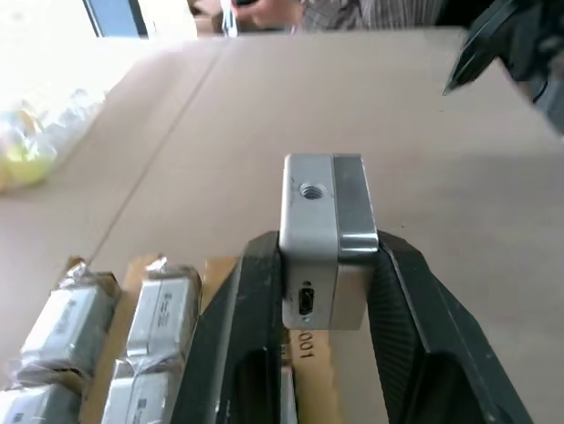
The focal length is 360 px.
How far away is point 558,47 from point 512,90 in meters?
0.23

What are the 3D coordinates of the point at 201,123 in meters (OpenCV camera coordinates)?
(-0.089, -0.097, 0.396)

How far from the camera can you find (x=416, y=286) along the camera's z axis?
6.8cm

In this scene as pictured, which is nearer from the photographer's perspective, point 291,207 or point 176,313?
point 291,207

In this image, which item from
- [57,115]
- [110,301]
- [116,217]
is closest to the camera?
[110,301]

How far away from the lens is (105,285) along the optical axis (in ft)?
0.61

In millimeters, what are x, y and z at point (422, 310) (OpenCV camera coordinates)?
(25, 17, 63)

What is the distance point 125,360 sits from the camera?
0.15m

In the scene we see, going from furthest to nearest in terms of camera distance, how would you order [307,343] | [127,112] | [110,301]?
1. [127,112]
2. [110,301]
3. [307,343]

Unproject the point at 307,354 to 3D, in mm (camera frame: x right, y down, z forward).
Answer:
(11, 63, 158)

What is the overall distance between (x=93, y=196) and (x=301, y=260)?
0.29m

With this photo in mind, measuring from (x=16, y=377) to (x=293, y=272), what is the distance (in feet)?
0.45

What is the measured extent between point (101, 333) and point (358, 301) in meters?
0.14

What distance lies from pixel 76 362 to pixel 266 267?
12.7 centimetres

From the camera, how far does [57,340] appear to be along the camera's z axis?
157mm

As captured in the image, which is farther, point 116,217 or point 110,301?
point 116,217

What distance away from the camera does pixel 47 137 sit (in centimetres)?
32.7

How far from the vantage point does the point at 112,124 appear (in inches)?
16.15

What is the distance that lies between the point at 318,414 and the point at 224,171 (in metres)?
0.23

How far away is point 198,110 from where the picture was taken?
0.42 metres

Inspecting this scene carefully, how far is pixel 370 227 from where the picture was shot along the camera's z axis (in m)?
0.08

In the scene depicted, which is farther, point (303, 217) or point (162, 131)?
point (162, 131)

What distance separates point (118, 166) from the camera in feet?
1.14
